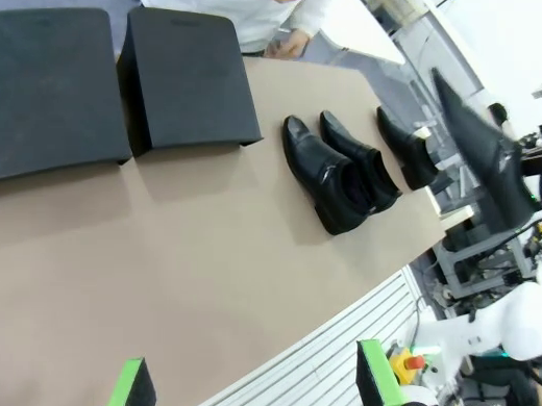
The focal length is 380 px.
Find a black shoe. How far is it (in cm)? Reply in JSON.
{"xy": [328, 176], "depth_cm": 69.7}
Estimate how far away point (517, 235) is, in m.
1.957
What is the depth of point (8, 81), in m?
0.378
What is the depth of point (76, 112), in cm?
43.8
